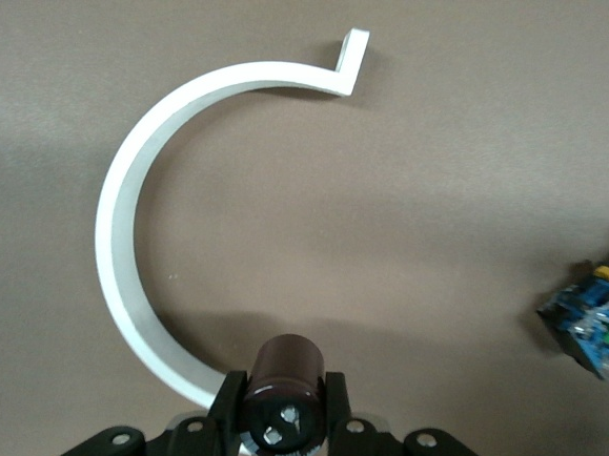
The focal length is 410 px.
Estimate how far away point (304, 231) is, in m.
0.20
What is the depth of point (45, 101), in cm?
18.0
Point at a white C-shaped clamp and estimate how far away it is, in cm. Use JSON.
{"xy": [128, 241], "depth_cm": 18.6}
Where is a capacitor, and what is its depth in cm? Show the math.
Pixel: (283, 397)
Edge pixels: (243, 400), (325, 397)
Apparent size = sqrt((325 - 243)**2 + (400 - 397)**2) = 82 px
Actual size ~ 2.7 cm
Distance from the camera = focal length * actual size / apparent size = 410 * 2.7 / 82 = 13.5 cm
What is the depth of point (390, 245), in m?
0.20
